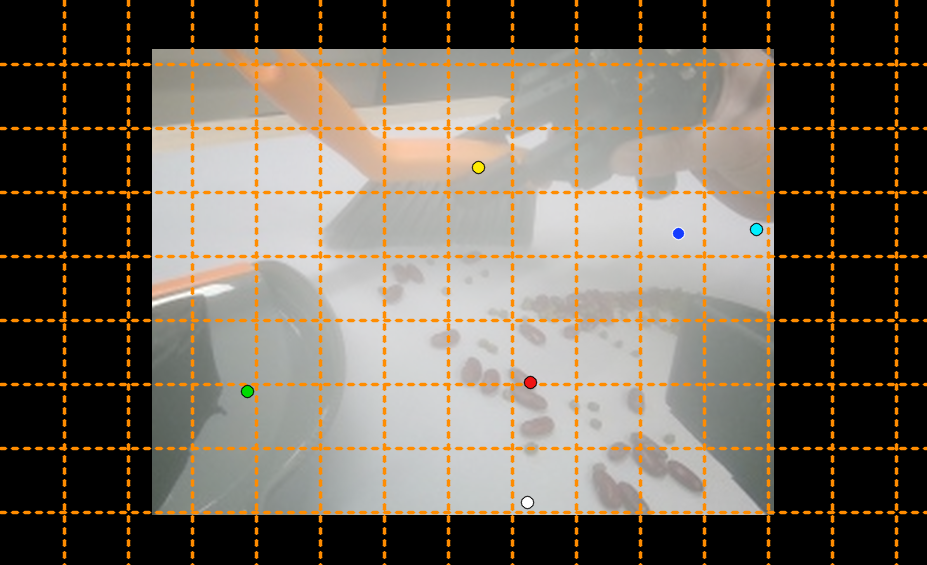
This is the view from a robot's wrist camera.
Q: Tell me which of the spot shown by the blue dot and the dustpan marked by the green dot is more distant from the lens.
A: In terms of distance to the camera, between the spot shown by the blue dot and the dustpan marked by the green dot the larger belongs to the spot shown by the blue dot.
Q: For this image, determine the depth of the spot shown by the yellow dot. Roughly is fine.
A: In this image, the depth of the spot shown by the yellow dot is roughly 11 inches.
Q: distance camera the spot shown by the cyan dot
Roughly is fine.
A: The estimated depth of the spot shown by the cyan dot from the camera is 19 inches.
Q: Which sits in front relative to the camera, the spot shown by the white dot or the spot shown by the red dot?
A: From the camera's viewpoint, the closer of the spot shown by the white dot and the spot shown by the red dot is the spot shown by the white dot.
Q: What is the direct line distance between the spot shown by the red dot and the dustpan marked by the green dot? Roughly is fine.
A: The dustpan marked by the green dot lies at a distance from the spot shown by the red dot of about 5 inches.
